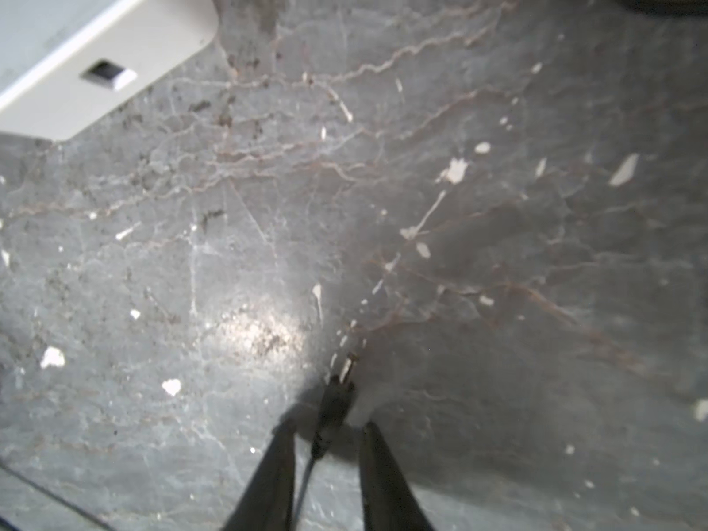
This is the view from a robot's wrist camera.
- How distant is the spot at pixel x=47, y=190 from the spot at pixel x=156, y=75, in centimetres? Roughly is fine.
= 6
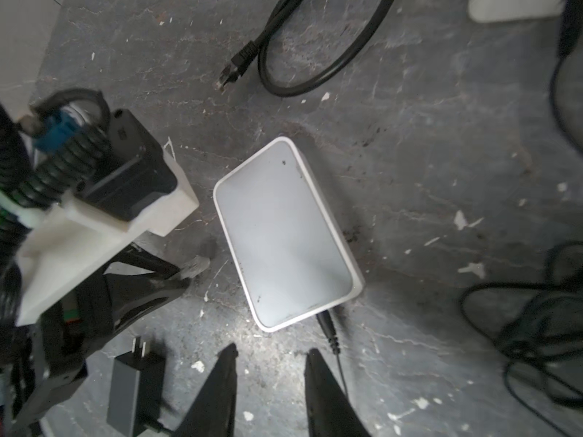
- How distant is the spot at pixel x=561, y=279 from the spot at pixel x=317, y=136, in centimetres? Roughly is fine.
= 14
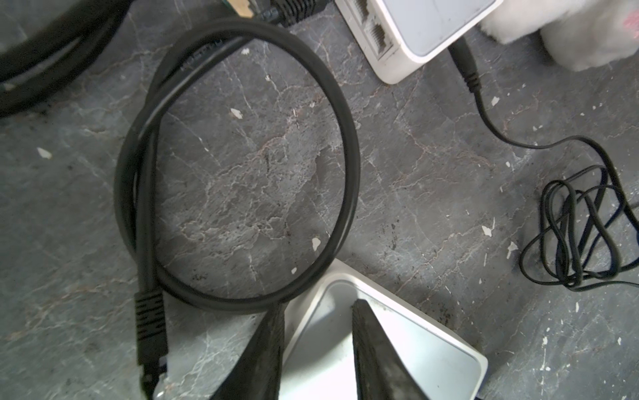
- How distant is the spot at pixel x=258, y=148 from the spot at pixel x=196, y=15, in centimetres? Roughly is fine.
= 6
